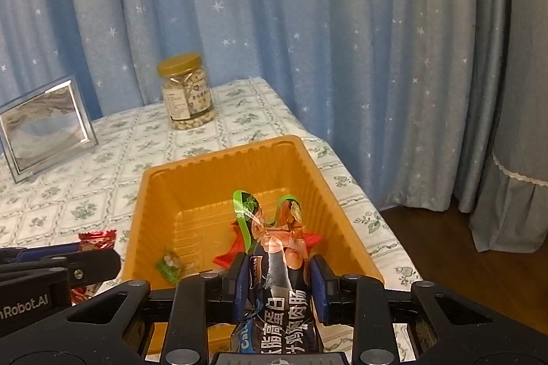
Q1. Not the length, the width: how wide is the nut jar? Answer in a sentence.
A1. I'd estimate 0.097 m.

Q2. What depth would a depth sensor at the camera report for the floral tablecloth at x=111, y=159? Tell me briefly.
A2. Close to 0.602 m.

